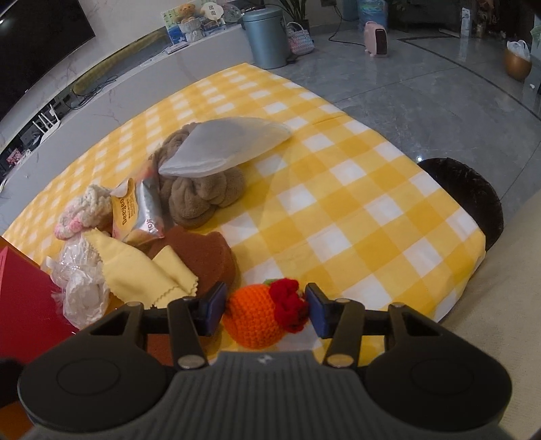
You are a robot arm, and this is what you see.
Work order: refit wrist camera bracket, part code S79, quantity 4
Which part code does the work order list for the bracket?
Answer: S79
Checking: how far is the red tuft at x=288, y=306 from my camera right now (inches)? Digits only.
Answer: 4.8
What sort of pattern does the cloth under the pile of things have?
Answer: It has a yellow and white checked pattern.
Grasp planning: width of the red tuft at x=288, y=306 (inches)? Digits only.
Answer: 0.7
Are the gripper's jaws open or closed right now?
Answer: The jaws are open, spread to either side of a round orange object.
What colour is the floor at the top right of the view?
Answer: Dark grey
